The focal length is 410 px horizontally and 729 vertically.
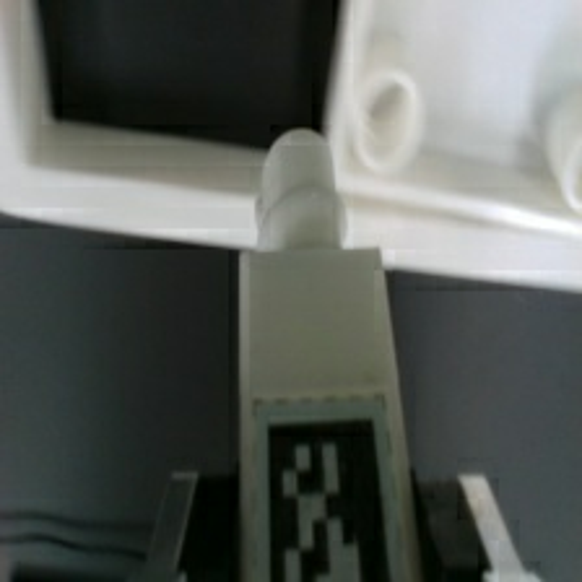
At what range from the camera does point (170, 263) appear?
0.277 m

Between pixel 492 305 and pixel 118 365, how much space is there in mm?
276

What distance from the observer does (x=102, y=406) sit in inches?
13.00

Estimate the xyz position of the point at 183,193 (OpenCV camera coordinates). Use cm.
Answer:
(-6.0, -2.8, 22.1)

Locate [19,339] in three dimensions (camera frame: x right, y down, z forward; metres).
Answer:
(-0.201, 0.022, 0.300)

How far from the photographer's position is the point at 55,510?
0.387 m

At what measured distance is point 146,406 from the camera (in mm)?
332

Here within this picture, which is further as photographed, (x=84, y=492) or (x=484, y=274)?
(x=84, y=492)

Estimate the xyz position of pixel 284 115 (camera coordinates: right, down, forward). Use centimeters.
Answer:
(-0.6, -5.6, 23.8)

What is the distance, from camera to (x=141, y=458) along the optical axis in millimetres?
358

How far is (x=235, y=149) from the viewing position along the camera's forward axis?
243 millimetres

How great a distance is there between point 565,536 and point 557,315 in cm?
18.4

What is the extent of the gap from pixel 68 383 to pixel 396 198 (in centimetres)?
25.8

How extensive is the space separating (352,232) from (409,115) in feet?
0.151

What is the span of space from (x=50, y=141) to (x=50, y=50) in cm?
2.8

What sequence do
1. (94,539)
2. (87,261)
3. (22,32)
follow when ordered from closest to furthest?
(22,32)
(87,261)
(94,539)

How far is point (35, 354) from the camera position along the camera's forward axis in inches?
12.04

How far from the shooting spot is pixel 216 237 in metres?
0.231

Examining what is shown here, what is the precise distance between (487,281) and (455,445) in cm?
10.2

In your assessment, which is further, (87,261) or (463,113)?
(87,261)

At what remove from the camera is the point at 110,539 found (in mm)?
407

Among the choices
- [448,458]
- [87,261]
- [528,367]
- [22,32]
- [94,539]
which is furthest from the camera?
[94,539]
